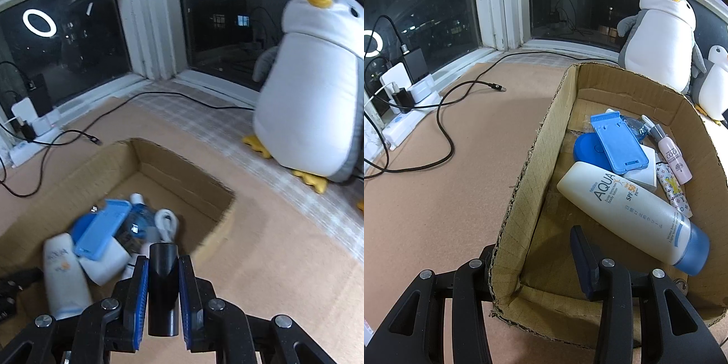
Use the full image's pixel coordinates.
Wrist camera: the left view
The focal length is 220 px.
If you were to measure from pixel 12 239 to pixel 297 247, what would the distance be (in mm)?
335

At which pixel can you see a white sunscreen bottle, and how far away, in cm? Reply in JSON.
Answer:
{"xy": [63, 278], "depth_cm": 17.7}

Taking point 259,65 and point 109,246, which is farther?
point 259,65

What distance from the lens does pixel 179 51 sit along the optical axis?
0.504 m

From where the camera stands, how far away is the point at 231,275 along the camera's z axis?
0.207m

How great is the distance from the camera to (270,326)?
0.063m

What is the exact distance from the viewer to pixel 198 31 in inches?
18.12

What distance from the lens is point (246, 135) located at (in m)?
0.368

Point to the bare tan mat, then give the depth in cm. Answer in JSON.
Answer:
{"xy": [285, 278], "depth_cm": 19.8}

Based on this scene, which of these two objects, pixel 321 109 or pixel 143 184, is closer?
pixel 321 109

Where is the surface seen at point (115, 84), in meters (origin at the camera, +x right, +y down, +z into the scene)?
(-0.169, -0.267, 0.528)

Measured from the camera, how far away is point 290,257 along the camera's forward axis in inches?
8.40

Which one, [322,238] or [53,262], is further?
[322,238]

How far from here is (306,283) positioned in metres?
0.191

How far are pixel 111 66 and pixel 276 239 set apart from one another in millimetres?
559

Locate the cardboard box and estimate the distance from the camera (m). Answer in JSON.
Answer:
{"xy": [186, 179], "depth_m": 0.247}

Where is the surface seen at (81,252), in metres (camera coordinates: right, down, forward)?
(-0.104, 0.072, 0.201)

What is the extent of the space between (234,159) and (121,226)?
19.2 cm

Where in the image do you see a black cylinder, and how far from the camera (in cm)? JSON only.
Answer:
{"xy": [163, 289], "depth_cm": 10.2}

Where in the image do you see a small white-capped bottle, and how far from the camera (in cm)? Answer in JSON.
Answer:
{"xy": [138, 217], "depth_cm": 23.7}

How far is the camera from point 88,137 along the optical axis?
1.232ft

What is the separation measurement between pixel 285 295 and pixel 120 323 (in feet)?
0.622
